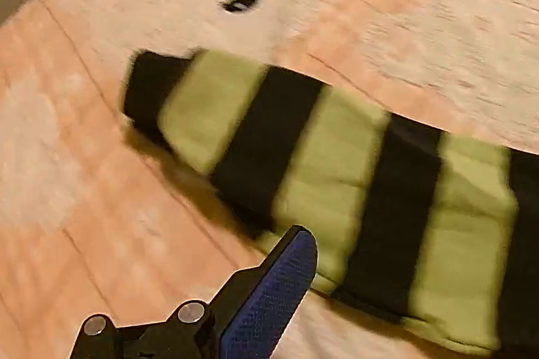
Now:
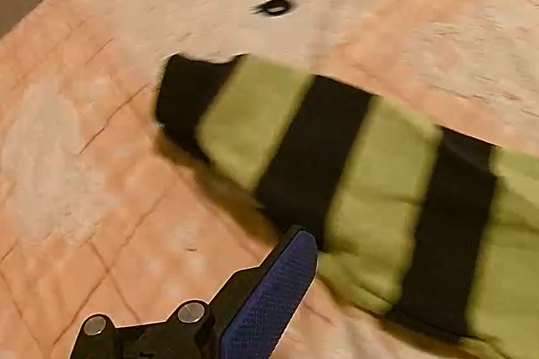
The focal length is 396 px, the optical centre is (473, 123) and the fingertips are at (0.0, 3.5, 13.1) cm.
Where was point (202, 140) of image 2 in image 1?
[165, 131]
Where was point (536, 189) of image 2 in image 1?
[484, 173]
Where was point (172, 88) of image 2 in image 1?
[139, 82]
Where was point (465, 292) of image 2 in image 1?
[410, 273]
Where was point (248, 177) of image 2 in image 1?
[204, 164]
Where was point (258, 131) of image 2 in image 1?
[215, 120]
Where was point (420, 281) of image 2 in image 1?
[365, 262]
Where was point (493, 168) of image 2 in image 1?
[442, 153]
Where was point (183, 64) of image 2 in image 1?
[149, 59]
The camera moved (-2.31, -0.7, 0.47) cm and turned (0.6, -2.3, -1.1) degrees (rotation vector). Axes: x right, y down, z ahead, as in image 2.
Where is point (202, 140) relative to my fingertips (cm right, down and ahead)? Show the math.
Match in image 1: (165, 131)
Lens distortion: too large to triangulate
Depth ≈ 17.1 cm
Right of the camera ≈ -14.1 cm
Down from the camera ≈ 0.9 cm
Offset = (right, down, depth) − fingertips = (-14.1, 0.9, 17.1) − (0.0, 3.5, 13.1) = (-14.1, -2.6, 4.0) cm
Between the fingers? no
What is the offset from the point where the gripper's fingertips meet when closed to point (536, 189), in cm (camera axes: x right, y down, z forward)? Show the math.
Match in image 1: (484, 173)
Lens distortion: small
Corrected for the turn = (484, 173) rotated by (-0.6, 2.3, 1.1) degrees = (499, 178)
Parallax in x = 499 − 536 = -37 px
Pixels from centre = 499 − 473 = 26 px
Depth = (focal length × move right − pixels from centre × move ahead) ÷ parallax = (396 × (-2.31) − 26 × 0.47) ÷ (-37) = (-914.76 − 12.22) ÷ (-37) = -926.98 ÷ (-37) = 25.1 cm
Right of the camera = (x − centre x) × depth ÷ focal length = (536 − 473) × 25.1 ÷ 396 = 4.0 cm
Down from the camera = (y − centre y) × depth ÷ focal length = (189 − 123) × 25.1 ÷ 396 = 4.2 cm
Offset = (right, down, depth) − fingertips = (4.0, 4.2, 25.1) − (0.0, 3.5, 13.1) = (4.0, 0.7, 12.0) cm
Between the fingers? no
